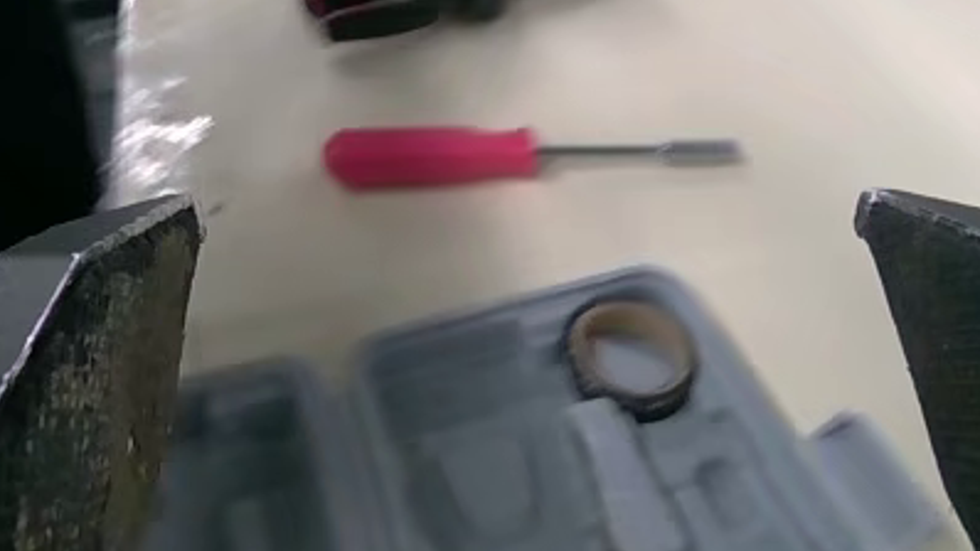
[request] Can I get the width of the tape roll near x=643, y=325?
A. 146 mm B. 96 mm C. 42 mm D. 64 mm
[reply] C
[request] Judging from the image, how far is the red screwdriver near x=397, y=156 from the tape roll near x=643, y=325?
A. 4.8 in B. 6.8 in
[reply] A
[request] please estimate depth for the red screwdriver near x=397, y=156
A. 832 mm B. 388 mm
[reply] B
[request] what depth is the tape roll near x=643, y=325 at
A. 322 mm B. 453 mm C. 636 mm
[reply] A
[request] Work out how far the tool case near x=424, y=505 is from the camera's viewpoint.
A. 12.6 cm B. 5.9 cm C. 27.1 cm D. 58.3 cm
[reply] C
